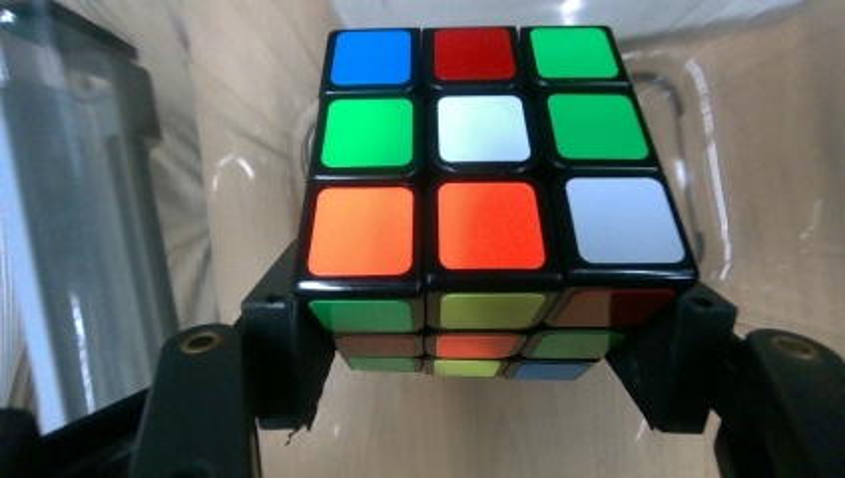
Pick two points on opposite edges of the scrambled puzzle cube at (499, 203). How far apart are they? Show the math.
Actual size ≈ 6.2 cm
Edges: (305, 203), (672, 203)
Size in the image = 672 − 305 = 367 px
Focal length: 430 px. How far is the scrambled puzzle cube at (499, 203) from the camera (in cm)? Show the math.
Depth = focal length × actual size ÷ size in the image = 430 × 6.2 ÷ 367 = 7.3 cm
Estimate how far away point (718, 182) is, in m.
0.212
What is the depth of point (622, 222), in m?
0.071
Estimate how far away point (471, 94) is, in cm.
8.5
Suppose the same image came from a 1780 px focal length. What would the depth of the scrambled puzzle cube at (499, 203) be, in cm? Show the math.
Depth = focal length × actual size ÷ size in the image = 1780 × 6.2 ÷ 367 = 30.1 cm
